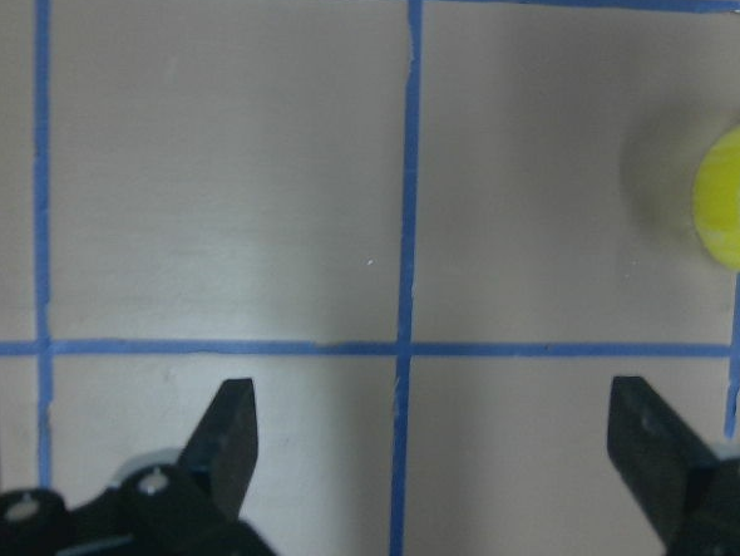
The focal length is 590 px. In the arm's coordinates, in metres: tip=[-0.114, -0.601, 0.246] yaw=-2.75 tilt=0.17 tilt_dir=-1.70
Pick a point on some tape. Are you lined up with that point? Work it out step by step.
Tape: at (736, 203)
Going straight down, the gripper lands at: (385, 287)
Gap right in the image ≈ 0.216 m
Gap up in the image ≈ 0.052 m
Image right, in the arm's axes = (cos(yaw), sin(yaw)) = (cos(-2.75), sin(-2.75)) = (-0.924, -0.382)
Image up, in the arm's axes = (-sin(yaw), cos(yaw)) = (0.382, -0.924)
Move = gap right × image right + gap up × image up = 0.216 × (-0.924, -0.382) + 0.052 × (0.382, -0.924) = (-0.180, -0.131) m
Target = tip + move = (-0.114, -0.601) + (-0.180, -0.131) = (-0.294, -0.732) m
Distance to move = √((-0.180)² + (-0.131)²) = 0.223 m
Lined up (within 0.02 m)? 0.223 ≥ 0.02, so no
